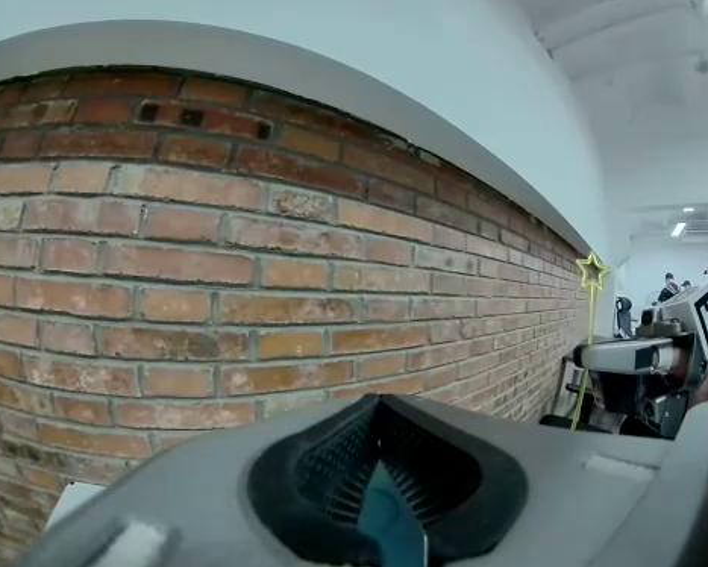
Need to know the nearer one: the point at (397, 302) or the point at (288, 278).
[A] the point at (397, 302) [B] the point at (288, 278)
B
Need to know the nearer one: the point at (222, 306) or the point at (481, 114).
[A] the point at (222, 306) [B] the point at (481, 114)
A
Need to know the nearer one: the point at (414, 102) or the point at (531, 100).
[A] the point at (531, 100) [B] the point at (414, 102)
B
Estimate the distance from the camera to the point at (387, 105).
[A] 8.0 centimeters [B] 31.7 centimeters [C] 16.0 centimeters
B
